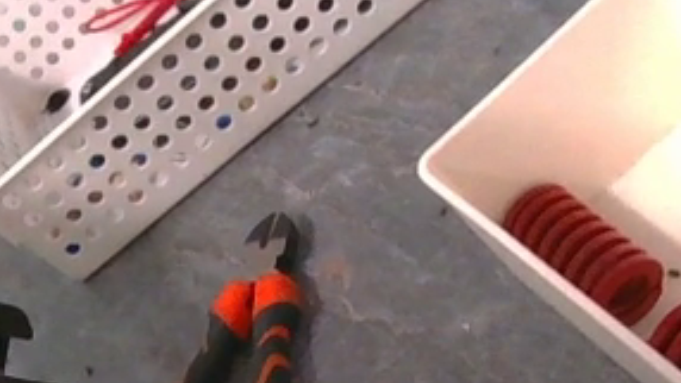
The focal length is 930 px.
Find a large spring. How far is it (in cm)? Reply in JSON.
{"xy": [548, 217], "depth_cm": 31.5}
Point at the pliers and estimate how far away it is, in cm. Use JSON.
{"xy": [258, 312], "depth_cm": 39.5}
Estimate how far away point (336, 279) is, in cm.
40.0
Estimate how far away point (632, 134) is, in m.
0.330
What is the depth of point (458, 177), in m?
0.317
